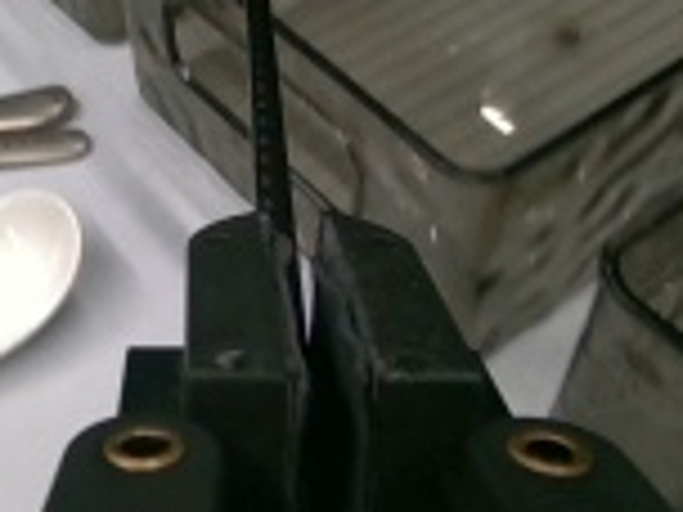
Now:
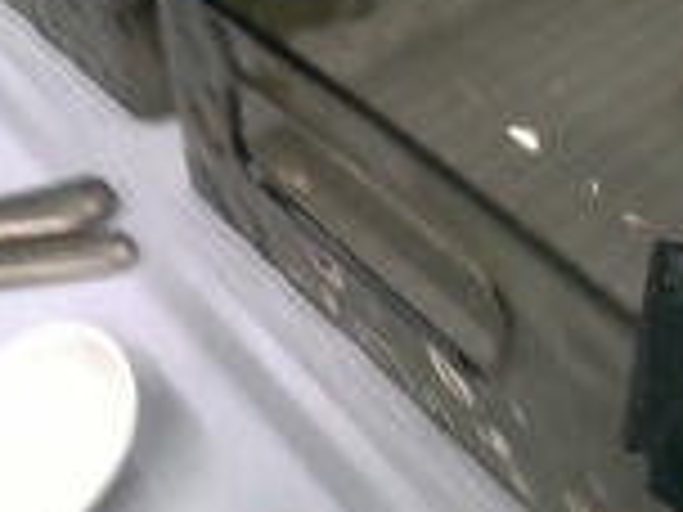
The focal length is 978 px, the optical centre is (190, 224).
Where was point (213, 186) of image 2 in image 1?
[156, 93]
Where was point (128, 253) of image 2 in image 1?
[83, 146]
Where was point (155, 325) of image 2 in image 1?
[102, 201]
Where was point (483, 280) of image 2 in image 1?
[344, 145]
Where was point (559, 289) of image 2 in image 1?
[382, 138]
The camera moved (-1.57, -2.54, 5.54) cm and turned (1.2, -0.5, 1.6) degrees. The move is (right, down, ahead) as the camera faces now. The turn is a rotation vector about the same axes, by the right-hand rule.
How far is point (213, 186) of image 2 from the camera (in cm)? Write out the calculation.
Same point in image 1: (156, 93)
Lens distortion: small
Without the rotation = (156, 93) rotated by (-1.2, 0.5, -1.6) degrees = (161, 115)
Parallax in y = 115 - 186 = -71 px
Pixels from centre = 115 - 224 = -109 px
Depth = (focal length × move down - pixels from centre × move ahead) / parallax = (978 × (-2.54) - (-109) × 5.54) / (-71) = (-2484.12 - (-603.86)) / (-71) = -1880.26 / (-71) = 26.5 cm
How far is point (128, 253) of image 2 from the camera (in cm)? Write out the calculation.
Same point in image 1: (83, 146)
Lens distortion: small
Without the rotation = (83, 146) rotated by (-1.2, 0.5, -1.6) degrees = (90, 170)
Parallax in y = 170 - 253 = -83 px
Pixels from centre = 170 - 224 = -54 px
Depth = (focal length × move down - pixels from centre × move ahead) / parallax = (978 × (-2.54) - (-54) × 5.54) / (-83) = (-2484.12 - (-299.16)) / (-83) = -2184.96 / (-83) = 26.3 cm
